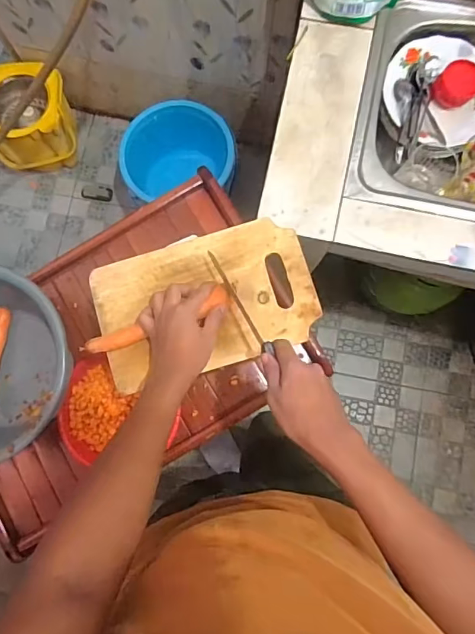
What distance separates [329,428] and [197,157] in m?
0.953

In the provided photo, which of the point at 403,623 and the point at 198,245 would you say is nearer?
the point at 403,623

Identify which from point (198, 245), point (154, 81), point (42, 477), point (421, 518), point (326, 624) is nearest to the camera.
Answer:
point (326, 624)

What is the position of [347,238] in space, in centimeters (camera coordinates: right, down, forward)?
(17.8, -13.1, 76.6)

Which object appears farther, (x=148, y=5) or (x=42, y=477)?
(x=148, y=5)

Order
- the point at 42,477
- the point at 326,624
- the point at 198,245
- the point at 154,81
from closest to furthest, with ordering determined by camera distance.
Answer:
1. the point at 326,624
2. the point at 198,245
3. the point at 42,477
4. the point at 154,81

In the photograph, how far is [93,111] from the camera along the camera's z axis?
1484 mm

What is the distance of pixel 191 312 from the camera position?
548 mm

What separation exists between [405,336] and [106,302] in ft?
3.455

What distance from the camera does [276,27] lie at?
0.966 meters

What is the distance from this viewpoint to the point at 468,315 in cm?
136.9

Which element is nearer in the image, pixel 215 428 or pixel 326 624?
pixel 326 624

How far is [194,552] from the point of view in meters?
0.378

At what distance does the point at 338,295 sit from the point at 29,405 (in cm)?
93.6

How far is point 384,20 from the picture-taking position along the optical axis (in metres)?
0.808

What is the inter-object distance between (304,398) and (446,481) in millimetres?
1101

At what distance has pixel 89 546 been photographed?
35.5 cm

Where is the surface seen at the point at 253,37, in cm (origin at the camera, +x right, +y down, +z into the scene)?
(3.3, -63.0, 101.5)

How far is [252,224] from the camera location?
64.0 cm

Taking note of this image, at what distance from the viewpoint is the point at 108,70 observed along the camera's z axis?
50.44 inches

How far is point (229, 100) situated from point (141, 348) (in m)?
0.933

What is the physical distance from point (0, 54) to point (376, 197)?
58.88 inches

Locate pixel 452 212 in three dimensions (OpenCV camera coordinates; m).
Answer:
(0.349, -0.172, 0.773)
